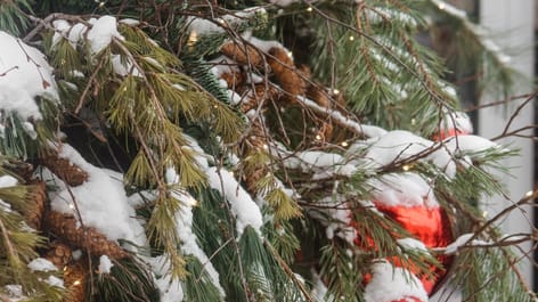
- For this image, determine the depth of the pine cone at (82, 236). Report lengths in m. Leave out the unit.
= 1.47
- whats closer to the camera point (523, 301) or point (74, 83)
= point (74, 83)
- Estimate how far point (251, 234) lies from the pine cone at (82, 236) in the physical scene. Report lengths in m. Leave out the unit.
= 0.22
- Guess how far point (251, 234) is from the lens. Report lengths in m. Leave out the unit.
= 1.52
- What distance is point (332, 187) from the camera at? Report lengths in m. Leave out the unit.
= 1.71
- Point (74, 83) to point (523, 301), how far? Report lengths in m. Leave out the unit.
= 0.82
